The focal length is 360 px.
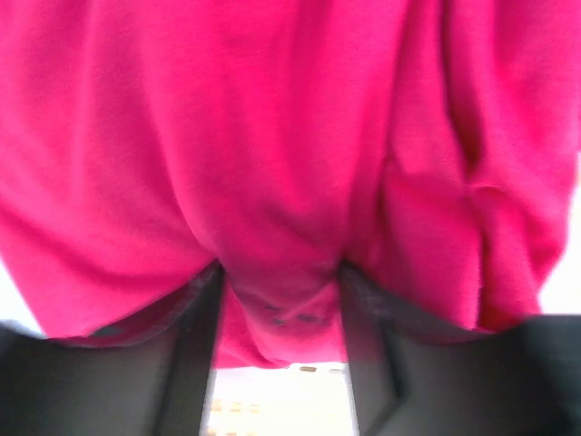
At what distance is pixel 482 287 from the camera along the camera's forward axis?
0.11 meters

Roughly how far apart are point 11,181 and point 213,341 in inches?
3.63

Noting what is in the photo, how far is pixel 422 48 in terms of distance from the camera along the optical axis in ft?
0.32

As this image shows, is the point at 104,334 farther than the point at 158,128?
No

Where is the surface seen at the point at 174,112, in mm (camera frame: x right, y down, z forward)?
(-34, -32, 105)

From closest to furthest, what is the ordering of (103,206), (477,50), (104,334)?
(104,334)
(477,50)
(103,206)

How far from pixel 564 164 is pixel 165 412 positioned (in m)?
0.12

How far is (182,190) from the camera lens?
11.5 centimetres

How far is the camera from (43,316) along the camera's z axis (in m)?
0.15

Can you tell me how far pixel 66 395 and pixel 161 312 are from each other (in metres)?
0.04

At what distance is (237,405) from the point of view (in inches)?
8.31

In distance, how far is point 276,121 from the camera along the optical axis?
0.352 feet

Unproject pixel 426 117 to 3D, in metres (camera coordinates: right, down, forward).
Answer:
(0.039, -0.030, 0.103)

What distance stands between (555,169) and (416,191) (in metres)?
0.04

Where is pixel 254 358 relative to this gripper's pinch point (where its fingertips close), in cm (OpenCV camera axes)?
(-1.4, 4.5, 1.4)

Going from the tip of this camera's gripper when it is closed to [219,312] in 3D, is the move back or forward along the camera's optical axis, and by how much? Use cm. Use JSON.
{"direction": "back", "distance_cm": 2.1}

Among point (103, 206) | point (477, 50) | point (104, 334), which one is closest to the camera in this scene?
point (104, 334)

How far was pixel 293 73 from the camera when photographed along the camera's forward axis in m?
0.10

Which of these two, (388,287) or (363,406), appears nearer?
(363,406)

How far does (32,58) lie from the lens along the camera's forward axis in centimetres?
10.6

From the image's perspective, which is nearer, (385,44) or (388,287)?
(385,44)

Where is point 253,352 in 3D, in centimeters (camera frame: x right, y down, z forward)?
(-1.7, 6.0, 16.1)

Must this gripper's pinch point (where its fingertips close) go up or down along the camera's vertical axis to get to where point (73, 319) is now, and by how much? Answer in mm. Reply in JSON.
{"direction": "down", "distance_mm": 24}

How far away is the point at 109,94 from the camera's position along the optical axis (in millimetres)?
108

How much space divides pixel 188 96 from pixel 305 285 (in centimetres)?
7.5

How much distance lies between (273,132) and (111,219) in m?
0.07

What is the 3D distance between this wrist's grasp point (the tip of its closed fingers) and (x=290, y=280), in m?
0.02
